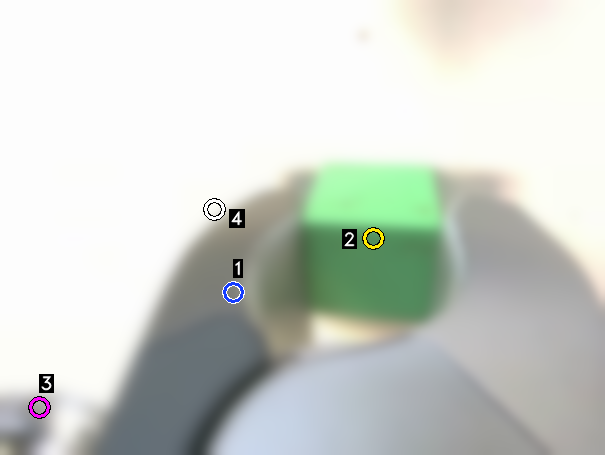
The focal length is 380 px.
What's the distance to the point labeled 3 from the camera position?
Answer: Somewhere near 0.285 m.
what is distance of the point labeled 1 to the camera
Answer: Depth: 0.078 m.
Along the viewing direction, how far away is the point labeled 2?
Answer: The point labeled 2 sits about 0.101 m away.
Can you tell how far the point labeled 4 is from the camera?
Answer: The camera is 0.154 m from the point labeled 4.
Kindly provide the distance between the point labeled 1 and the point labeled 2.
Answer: Around 0.042 m, point to point.
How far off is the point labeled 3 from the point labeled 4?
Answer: Straight line: 0.255 m.
